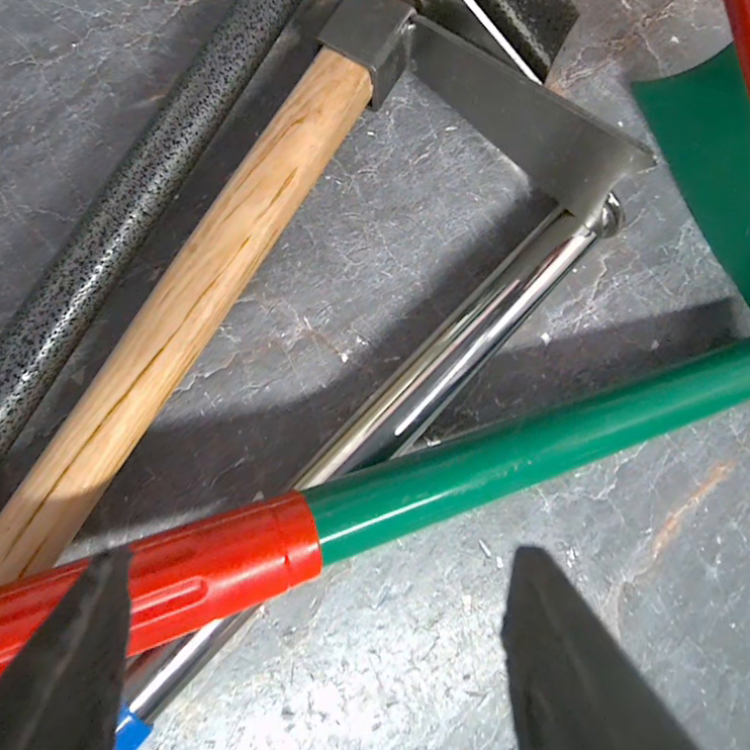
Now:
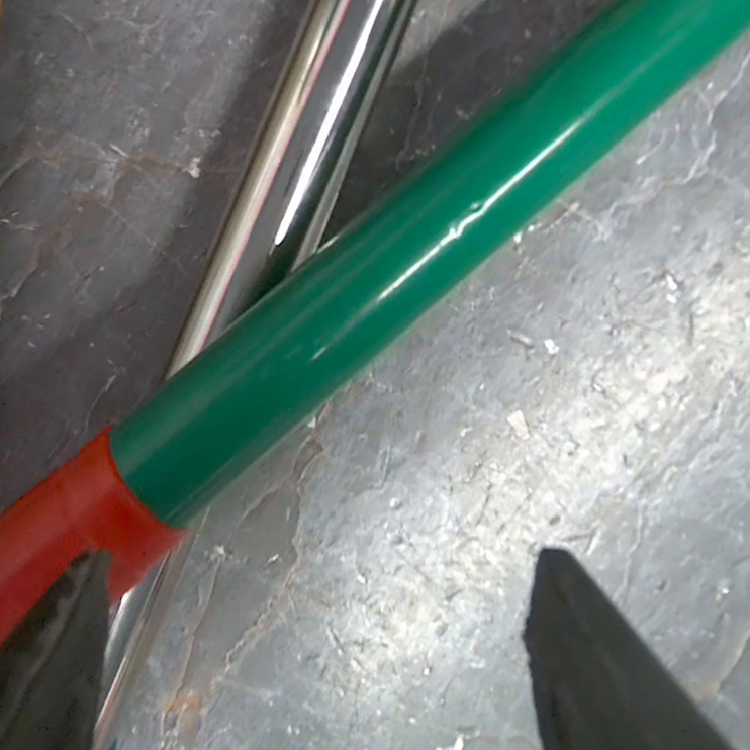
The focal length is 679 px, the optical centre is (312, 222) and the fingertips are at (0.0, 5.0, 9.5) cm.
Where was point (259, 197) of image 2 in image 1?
[398, 399]
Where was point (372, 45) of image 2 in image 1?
[483, 347]
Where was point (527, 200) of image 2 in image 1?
[541, 471]
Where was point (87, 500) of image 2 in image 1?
[291, 527]
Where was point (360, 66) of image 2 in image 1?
[474, 354]
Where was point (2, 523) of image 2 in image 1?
[232, 519]
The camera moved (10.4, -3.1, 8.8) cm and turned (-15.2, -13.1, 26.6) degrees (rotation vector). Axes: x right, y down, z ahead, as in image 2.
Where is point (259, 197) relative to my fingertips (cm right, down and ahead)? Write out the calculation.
Match in image 1: (398, 399)
Lens distortion: small
With the camera's turn undone = (398, 399) rotated by (15.2, 13.1, -26.6) degrees = (587, 130)
Shift in x = 587 − 259 = 328 px
Pixels from centre = 587 − 312 = 275 px
Depth = (focal length × move right − pixels from centre × move ahead) / shift = (679 × 10.4 − 275 × 8.8) / 328 = (7061.6 − 2420) / 328 = 4641.6 / 328 = 14.2 cm
Right of the camera = (x − centre x) × depth / focal length = (259 − 312) × 14.2 / 679 = -1.1 cm
Down from the camera = (y − centre y) × depth / focal length = (197 − 222) × 14.2 / 679 = -0.5 cm
From the fingertips = (right, down, depth) − fingertips = (-1.1, -0.5, 14.2) − (0.0, 5.0, 9.5) = (-1.1, -5.5, 4.7) cm
If I closed now, would that point be between the fingertips? no
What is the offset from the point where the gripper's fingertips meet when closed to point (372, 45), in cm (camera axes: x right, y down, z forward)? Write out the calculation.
Match in image 1: (483, 347)
Lens distortion: small
With the camera's turn undone = (483, 347) rotated by (15.2, 13.1, -26.6) degrees = (657, 37)
Shift in x = 657 − 372 = 285 px
Pixels from centre = 657 − 312 = 345 px
Depth = (focal length × move right − pixels from centre × move ahead) / shift = (679 × 10.4 − 345 × 8.8) / 285 = (7061.6 − 3036) / 285 = 4025.6 / 285 = 14.1 cm
Right of the camera ≈ 1.2 cm
Down from the camera ≈ -3.4 cm
From the fingertips = (right, down, depth) − fingertips = (1.2, -3.4, 14.1) − (0.0, 5.0, 9.5) = (1.2, -8.4, 4.6) cm
If I closed now, would that point be between the fingertips? no
